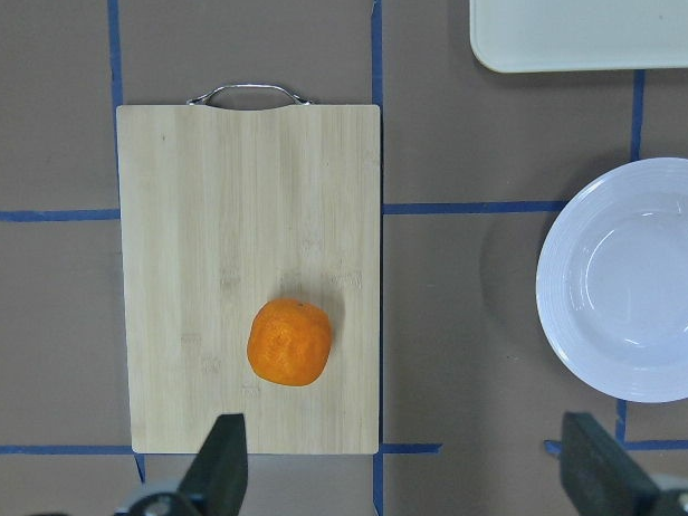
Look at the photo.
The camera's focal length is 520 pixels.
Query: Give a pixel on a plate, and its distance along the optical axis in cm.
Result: (x=564, y=292), 46.9 centimeters
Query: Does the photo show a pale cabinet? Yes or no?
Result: no
